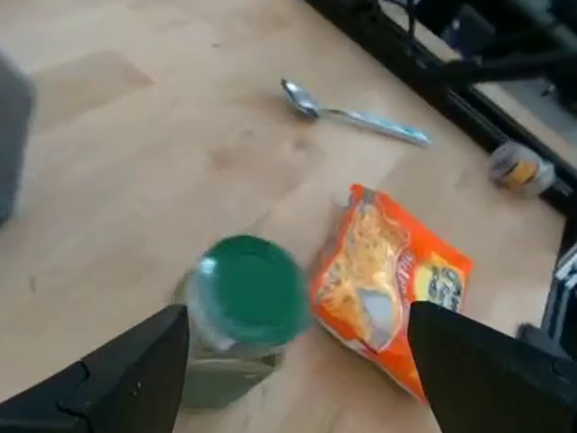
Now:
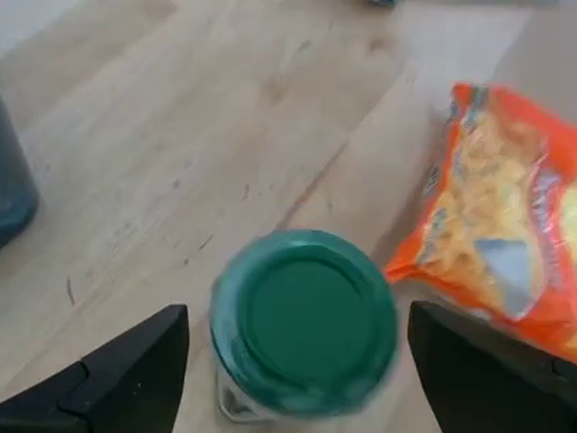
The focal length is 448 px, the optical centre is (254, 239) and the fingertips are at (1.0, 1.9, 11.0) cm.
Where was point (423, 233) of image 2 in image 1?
[322, 279]
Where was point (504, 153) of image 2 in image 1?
[381, 235]
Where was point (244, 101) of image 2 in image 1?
[194, 163]
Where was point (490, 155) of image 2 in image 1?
[372, 234]
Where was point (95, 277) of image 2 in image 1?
[58, 276]
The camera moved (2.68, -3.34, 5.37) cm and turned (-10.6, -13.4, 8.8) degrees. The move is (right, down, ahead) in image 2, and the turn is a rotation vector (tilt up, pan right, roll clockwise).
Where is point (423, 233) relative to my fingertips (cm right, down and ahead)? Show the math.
In image 1: (322, 279)
Lens distortion: small
With the camera's turn undone = (322, 279) rotated by (10.6, 13.4, -8.8) degrees = (435, 176)
Shift in y = 176 − 233 = -57 px
Pixels from centre = 176 − 239 = -63 px
Depth = (focal length × move down − pixels from centre × move ahead) ÷ shift = (448 × (-3.34) − (-63) × 5.37) ÷ (-57) = (-1496.32 − (-338.31)) ÷ (-57) = -1158.01 ÷ (-57) = 20.3 cm
Right of the camera = (x − centre x) × depth ÷ focal length = (423 − 254) × 20.3 ÷ 448 = 7.7 cm
Down from the camera = (y − centre y) × depth ÷ focal length = (233 − 239) × 20.3 ÷ 448 = -0.3 cm
From the fingertips = (right, down, depth) − fingertips = (7.7, -0.3, 20.3) − (1.0, 1.9, 11.0) = (6.7, -2.2, 9.3) cm
If I closed now, would that point be between the fingertips? no
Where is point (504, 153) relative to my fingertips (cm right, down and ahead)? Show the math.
In image 1: (381, 235)
Lens distortion: small
With the camera's turn undone = (381, 235) rotated by (10.6, 13.4, -8.8) degrees = (500, 115)
Shift in y = 115 − 153 = -38 px
Pixels from centre = 115 − 239 = -124 px
Depth = (focal length × move down − pixels from centre × move ahead) ÷ shift = (448 × (-3.34) − (-124) × 5.37) ÷ (-38) = (-1496.32 − (-665.88)) ÷ (-38) = -830.44 ÷ (-38) = 21.9 cm
Right of the camera ≈ 12.4 cm
Down from the camera ≈ -4.2 cm
From the fingertips = (right, down, depth) − fingertips = (12.4, -4.2, 21.9) − (1.0, 1.9, 11.0) = (11.4, -6.1, 10.9) cm
If I closed now, would that point be between the fingertips? no
